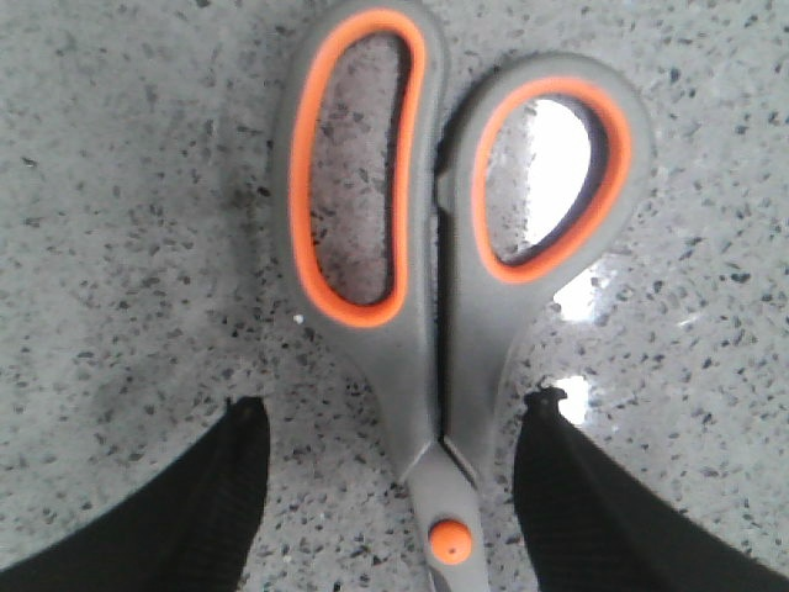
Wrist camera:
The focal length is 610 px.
Q1. Euclidean distance, fingertips → the scissors at column 437, row 379?
A1. Estimated at 2.7cm.

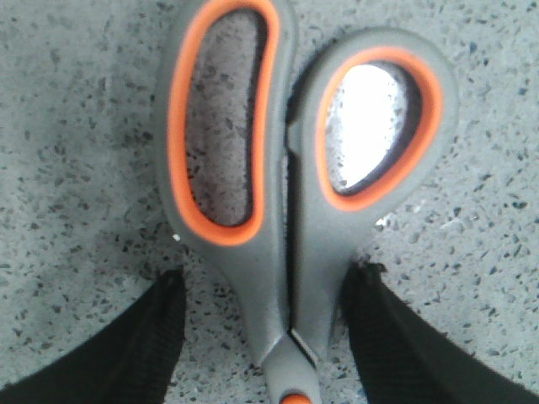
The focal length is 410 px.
Q2. Euclidean distance, fingertips → the scissors at column 289, row 326?
A2. Estimated at 1.4cm.

